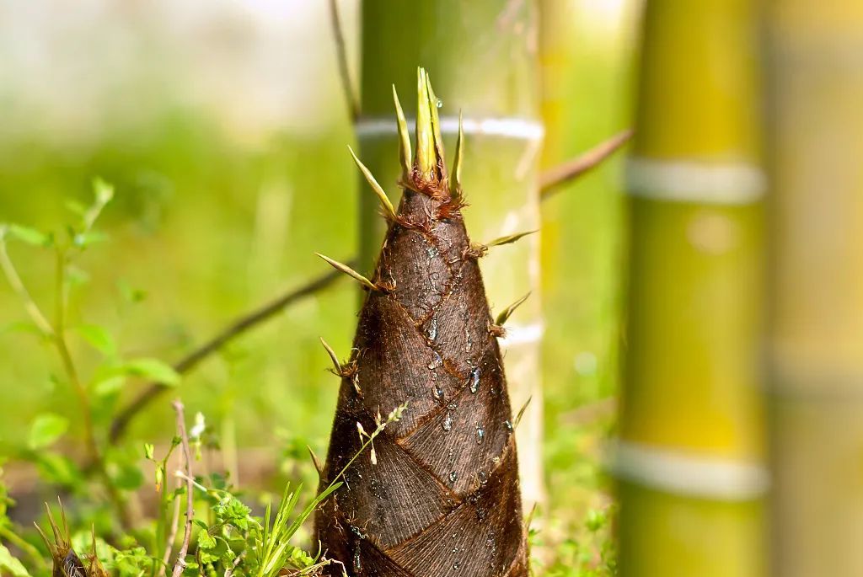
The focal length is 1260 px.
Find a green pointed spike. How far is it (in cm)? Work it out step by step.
Location: (424, 128)
Endpoints: (421, 68), (426, 177)
Apparent size = sqrt((426 - 421)^2 + (177 - 68)^2) = 109 px
Actual size ≈ 4.9 cm
Depth = focal length * actual size / apparent size = 1260 * 4.9 / 109 = 56.6 cm
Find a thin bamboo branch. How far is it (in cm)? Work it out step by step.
Location: (329, 277)
Endpoints: (113, 424), (631, 130)
Apparent size = sqrt((631 - 113)^2 + (424 - 130)^2) = 596 px
Actual size ≈ 38.9 cm
Depth = focal length * actual size / apparent size = 1260 * 38.9 / 596 = 82.2 cm
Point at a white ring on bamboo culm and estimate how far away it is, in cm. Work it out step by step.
Location: (452, 127)
Endpoints: (354, 125), (544, 129)
Apparent size = sqrt((544 - 354)^2 + (129 - 125)^2) = 190 px
Actual size ≈ 10.8 cm
Depth = focal length * actual size / apparent size = 1260 * 10.8 / 190 = 71.6 cm
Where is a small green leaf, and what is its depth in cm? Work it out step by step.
Location: (151, 371)
Endpoints: (121, 365), (179, 376)
Apparent size = sqrt((179 - 121)^2 + (376 - 365)^2) = 59 px
Actual size ≈ 3.5 cm
Depth = focal length * actual size / apparent size = 1260 * 3.5 / 59 = 74.7 cm
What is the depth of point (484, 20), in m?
0.720
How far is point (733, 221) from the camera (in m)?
0.504
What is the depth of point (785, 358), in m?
0.473
